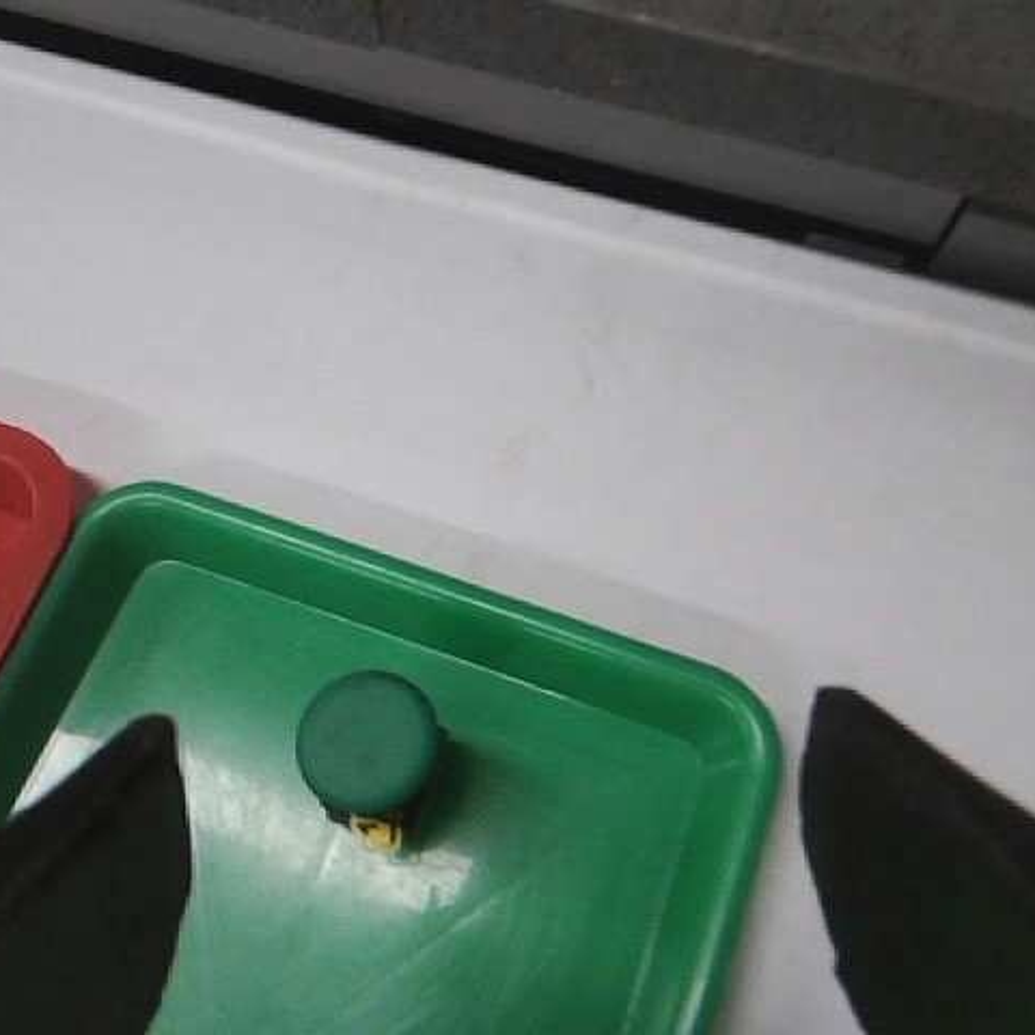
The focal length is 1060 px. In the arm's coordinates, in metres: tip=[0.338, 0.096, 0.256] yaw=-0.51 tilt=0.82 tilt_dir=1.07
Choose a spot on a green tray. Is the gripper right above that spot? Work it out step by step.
Green tray: at (568, 895)
Going straight down, the gripper lands at: (516, 941)
Gap right in the image ≈ 0.017 m
Gap up in the image ≈ 0.013 m
Image right, in the arm's axes = (cos(yaw), sin(yaw)) = (cos(-0.51), sin(-0.51)) = (0.873, -0.488)
Image up, in the arm's axes = (-sin(yaw), cos(yaw)) = (0.488, 0.873)
Move = gap right * image right + gap up * image up = 0.017 * (0.873, -0.488) + 0.013 * (0.488, 0.873) = (0.021, 0.003) m
New position = tip + move = (0.338, 0.096) + (0.021, 0.003) = (0.359, 0.099) m
Distance to move = sqrt(0.021^2 + 0.003^2) = 0.021 m
Lined up (within 0.02 m)? 0.021 >= 0.02, so no
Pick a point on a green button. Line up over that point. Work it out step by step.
Green button: at (367, 732)
Going straight down, the gripper lands at: (516, 941)
Gap right in the image ≈ -0.038 m
Gap up in the image ≈ 0.046 m
Image right, in the arm's axes = (cos(yaw), sin(yaw)) = (cos(-0.51), sin(-0.51)) = (0.873, -0.488)
Image up, in the arm's axes = (-sin(yaw), cos(yaw)) = (0.488, 0.873)
Move = gap right * image right + gap up * image up = -0.038 * (0.873, -0.488) + 0.046 * (0.488, 0.873) = (-0.011, 0.059) m
New position = tip + move = (0.338, 0.096) + (-0.011, 0.059) = (0.327, 0.155) m
Distance to move = sqrt((-0.011)^2 + 0.059^2) = 0.060 m
Lined up before the move (within 0.02 m)? 0.060 >= 0.02, so no
